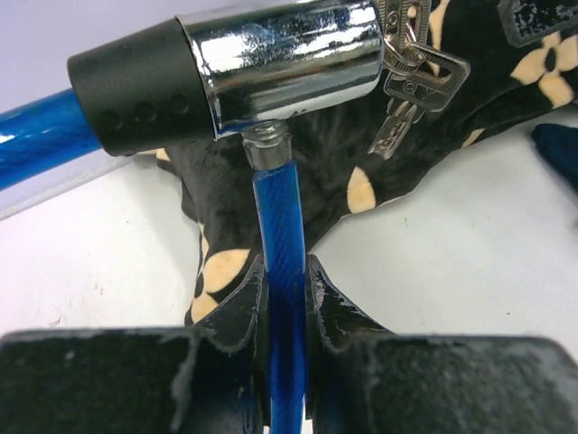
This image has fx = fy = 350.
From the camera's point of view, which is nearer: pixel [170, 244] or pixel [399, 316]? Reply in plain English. Pixel [399, 316] is the nearer one.
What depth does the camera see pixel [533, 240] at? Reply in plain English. Around 0.426 m.
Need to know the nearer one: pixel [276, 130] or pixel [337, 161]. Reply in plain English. Pretty sure it's pixel [276, 130].
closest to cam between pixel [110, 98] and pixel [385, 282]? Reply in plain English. Pixel [110, 98], by the look of it.
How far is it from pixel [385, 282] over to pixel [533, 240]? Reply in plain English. The distance is about 0.190 m.
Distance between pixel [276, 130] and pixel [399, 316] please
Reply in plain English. I get 0.363 m.
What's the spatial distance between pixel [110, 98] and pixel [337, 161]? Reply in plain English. About 0.365 m apart.
